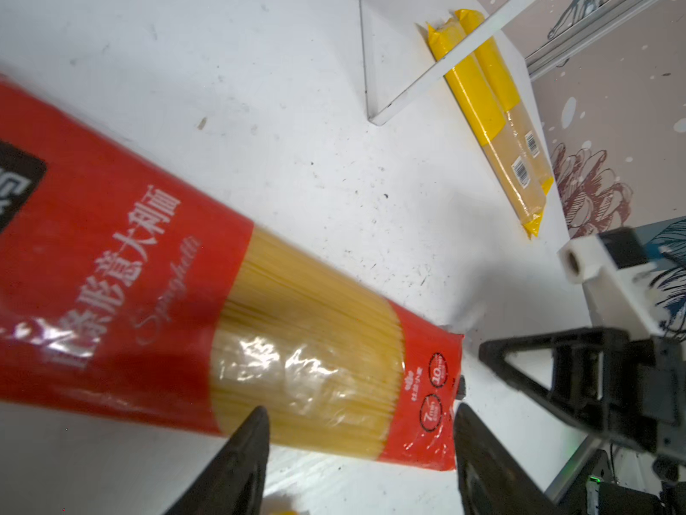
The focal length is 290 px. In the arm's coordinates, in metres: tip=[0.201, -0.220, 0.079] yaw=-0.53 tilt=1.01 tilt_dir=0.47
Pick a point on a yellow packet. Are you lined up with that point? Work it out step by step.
Yellow packet: pixel (471, 90)
Going straight down, the gripper lands at: (285, 402)
Gap right in the image: about 0.228 m
Gap up in the image: about 0.317 m
Image right, in the arm's axes = (cos(yaw), sin(yaw)) = (cos(-0.53), sin(-0.53)) = (0.863, -0.506)
Image up, in the arm's axes = (-sin(yaw), cos(yaw)) = (0.506, 0.863)
Move = gap right * image right + gap up * image up = 0.228 * (0.863, -0.506) + 0.317 * (0.506, 0.863) = (0.357, 0.158) m
New position = tip + move = (0.201, -0.220) + (0.357, 0.158) = (0.558, -0.062) m
Length of the move = sqrt(0.357^2 + 0.158^2) = 0.390 m
Lined up (within 0.02 m)? 0.390 >= 0.02, so no
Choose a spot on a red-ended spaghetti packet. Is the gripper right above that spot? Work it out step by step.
Red-ended spaghetti packet: pixel (131, 306)
Going straight down, the gripper lands at: (285, 402)
Gap right in the image: about -0.063 m
Gap up in the image: about 0.034 m
Image right, in the arm's axes = (cos(yaw), sin(yaw)) = (cos(-0.53), sin(-0.53)) = (0.863, -0.506)
Image up, in the arm's axes = (-sin(yaw), cos(yaw)) = (0.506, 0.863)
Move = gap right * image right + gap up * image up = -0.063 * (0.863, -0.506) + 0.034 * (0.506, 0.863) = (-0.037, 0.061) m
New position = tip + move = (0.201, -0.220) + (-0.037, 0.061) = (0.164, -0.159) m
Length of the move = sqrt((-0.037)^2 + 0.061^2) = 0.071 m
Lined up (within 0.02 m)? 0.071 >= 0.02, so no
